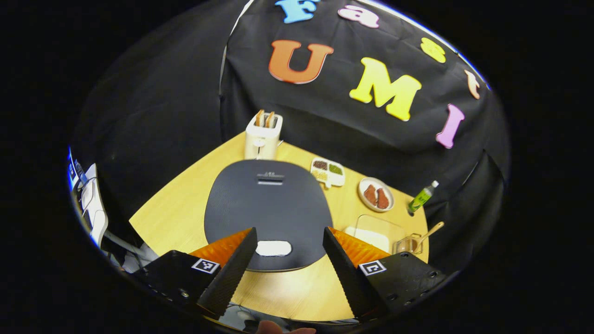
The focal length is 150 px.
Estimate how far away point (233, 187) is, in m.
0.251
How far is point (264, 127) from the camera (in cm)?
56.2
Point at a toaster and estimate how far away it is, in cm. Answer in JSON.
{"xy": [262, 134], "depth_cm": 48.7}
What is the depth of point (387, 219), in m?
0.483
